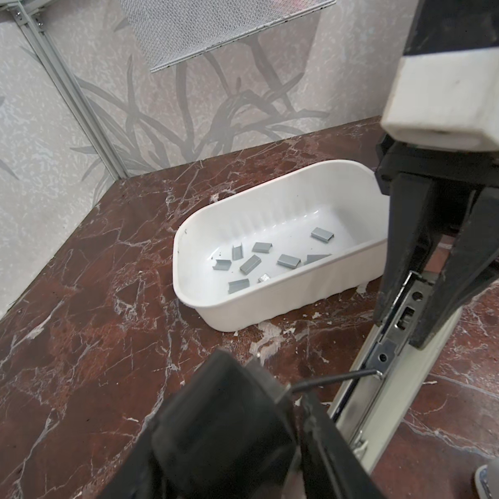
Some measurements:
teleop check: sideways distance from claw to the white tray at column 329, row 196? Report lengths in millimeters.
right: 125
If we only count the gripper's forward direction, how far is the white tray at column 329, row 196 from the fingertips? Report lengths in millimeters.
308
